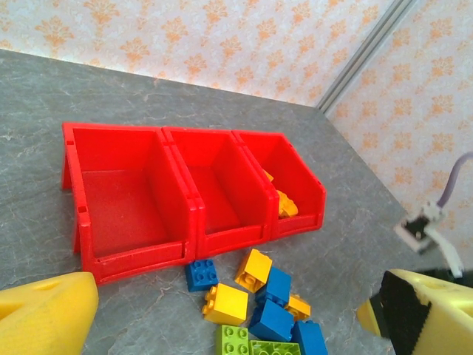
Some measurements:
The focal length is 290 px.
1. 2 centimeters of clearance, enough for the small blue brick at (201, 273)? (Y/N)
N
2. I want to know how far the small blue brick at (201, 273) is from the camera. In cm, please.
approximately 34.6 centimeters
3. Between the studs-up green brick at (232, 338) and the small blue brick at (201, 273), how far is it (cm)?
approximately 7.8 centimeters
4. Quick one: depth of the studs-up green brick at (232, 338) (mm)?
approximately 309 millimeters
